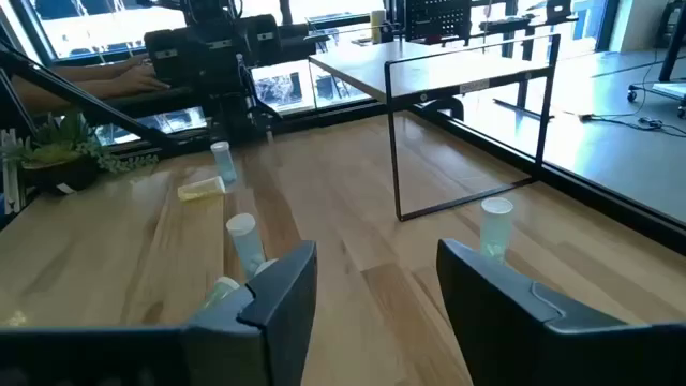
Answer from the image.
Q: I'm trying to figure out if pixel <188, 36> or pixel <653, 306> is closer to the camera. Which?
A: pixel <653, 306>
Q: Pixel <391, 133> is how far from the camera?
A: 36.0 centimetres
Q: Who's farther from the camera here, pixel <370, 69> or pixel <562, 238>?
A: pixel <370, 69>
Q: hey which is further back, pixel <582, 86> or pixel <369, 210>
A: pixel <582, 86>
